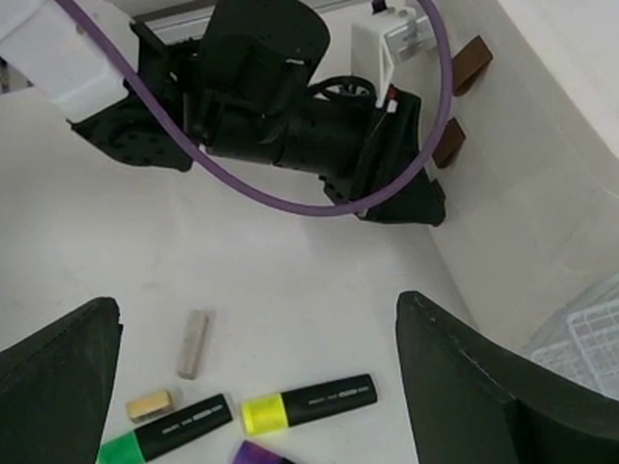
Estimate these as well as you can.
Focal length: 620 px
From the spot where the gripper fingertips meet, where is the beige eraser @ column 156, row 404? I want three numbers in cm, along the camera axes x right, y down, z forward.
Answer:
(-8.8, 11.5, 32.2)
